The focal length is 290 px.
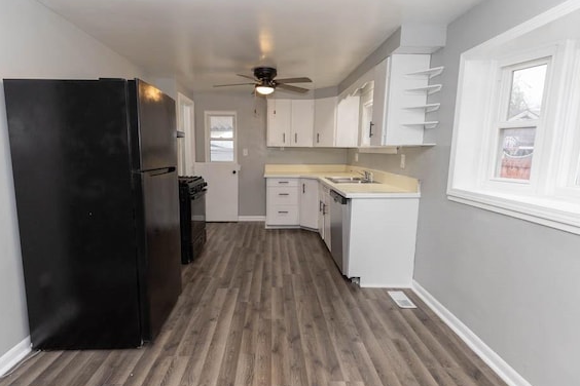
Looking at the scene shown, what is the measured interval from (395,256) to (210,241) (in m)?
2.48

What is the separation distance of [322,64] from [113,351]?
3.31 m

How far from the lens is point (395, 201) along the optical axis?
108 inches

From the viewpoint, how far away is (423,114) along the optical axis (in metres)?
2.59

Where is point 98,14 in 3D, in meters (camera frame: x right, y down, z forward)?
(-1.40, -1.30, 2.06)

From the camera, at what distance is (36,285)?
1.71m

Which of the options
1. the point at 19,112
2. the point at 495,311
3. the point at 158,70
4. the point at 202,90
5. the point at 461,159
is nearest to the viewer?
the point at 19,112

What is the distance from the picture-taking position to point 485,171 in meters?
2.20

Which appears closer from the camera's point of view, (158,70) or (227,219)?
(158,70)

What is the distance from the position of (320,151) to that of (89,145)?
3.96 meters

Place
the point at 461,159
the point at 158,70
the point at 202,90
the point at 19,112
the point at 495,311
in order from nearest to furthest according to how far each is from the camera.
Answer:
the point at 19,112, the point at 495,311, the point at 461,159, the point at 158,70, the point at 202,90

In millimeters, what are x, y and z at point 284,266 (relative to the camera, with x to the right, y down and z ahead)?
(-73, 821, 3275)

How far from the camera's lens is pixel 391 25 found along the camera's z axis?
92.5 inches

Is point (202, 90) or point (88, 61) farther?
point (202, 90)

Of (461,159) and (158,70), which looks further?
(158,70)

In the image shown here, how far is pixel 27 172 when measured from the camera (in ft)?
5.34

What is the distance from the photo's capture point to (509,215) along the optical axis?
5.80ft

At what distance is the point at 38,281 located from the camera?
1708 mm

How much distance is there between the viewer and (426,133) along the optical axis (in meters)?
2.60

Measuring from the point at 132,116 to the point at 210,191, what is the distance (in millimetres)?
3546

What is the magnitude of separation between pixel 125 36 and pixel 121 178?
1577 millimetres

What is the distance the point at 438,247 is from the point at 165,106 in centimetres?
239

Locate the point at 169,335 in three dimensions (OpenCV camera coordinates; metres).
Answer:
(-0.84, 0.99, 1.99)
